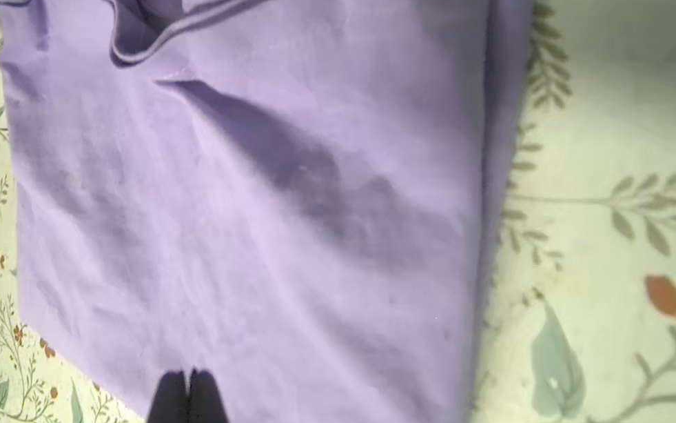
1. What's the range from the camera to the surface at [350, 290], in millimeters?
153 millimeters
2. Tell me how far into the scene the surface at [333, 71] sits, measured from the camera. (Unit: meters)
0.141 meters
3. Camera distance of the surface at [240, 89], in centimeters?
15.0 centimeters
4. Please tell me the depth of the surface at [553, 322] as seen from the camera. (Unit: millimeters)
162 millimeters
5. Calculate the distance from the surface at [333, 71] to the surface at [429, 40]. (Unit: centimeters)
2.6 centimeters
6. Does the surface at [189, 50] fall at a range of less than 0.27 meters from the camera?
Yes
